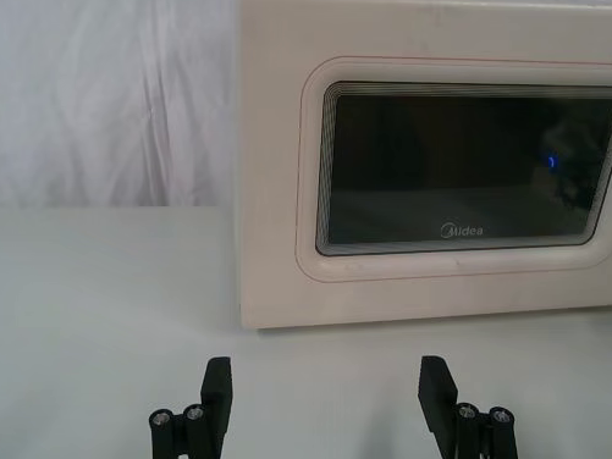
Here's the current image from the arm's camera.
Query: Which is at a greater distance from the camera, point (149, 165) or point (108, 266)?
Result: point (149, 165)
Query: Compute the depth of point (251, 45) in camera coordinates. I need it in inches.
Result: 10.8 in
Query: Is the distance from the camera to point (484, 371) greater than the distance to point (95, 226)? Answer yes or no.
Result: no
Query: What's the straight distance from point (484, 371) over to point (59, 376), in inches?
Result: 11.9 in
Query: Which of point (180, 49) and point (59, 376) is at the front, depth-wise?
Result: point (59, 376)
